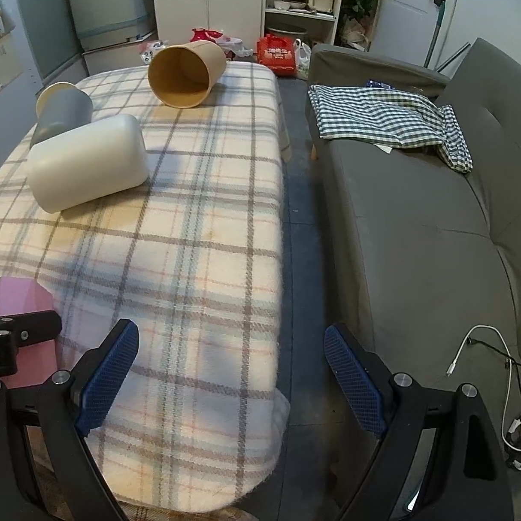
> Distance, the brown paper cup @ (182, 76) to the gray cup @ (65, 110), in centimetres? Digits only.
19.1
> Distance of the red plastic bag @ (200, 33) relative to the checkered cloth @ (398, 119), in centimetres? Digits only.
116.5
